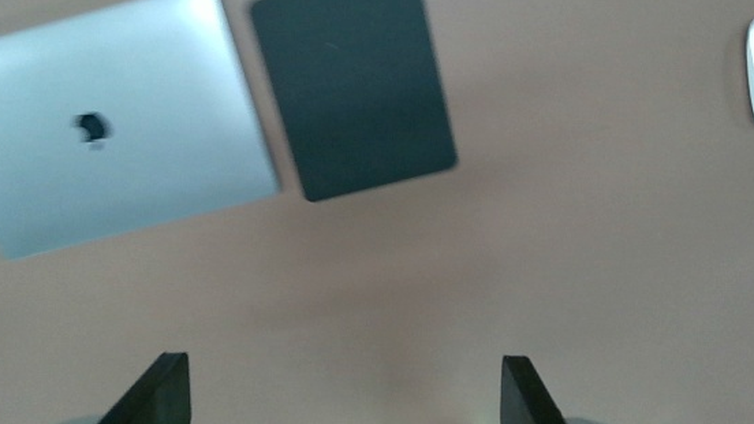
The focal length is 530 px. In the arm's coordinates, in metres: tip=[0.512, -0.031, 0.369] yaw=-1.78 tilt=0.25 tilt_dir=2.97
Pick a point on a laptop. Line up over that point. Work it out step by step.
Laptop: pixel (100, 123)
Where the gripper would land: (364, 103)
Error right in the image ≈ -0.255 m
Error up in the image ≈ -0.010 m
Image right, in the arm's axes = (cos(yaw), sin(yaw)) = (cos(-1.78), sin(-1.78)) = (-0.208, -0.978)
Image up, in the arm's axes = (-sin(yaw), cos(yaw)) = (0.978, -0.208)
Move = error right × image right + error up × image up = -0.255 × (-0.208, -0.978) + (-0.010) × (0.978, -0.208) = (0.043, 0.251) m
New position = tip + move = (0.512, -0.031) + (0.043, 0.251) = (0.555, 0.220) m
Length of the move = √(0.043² + 0.251²) = 0.255 m
Already lined up (within 0.02 m)? 0.255 ≥ 0.02, so no
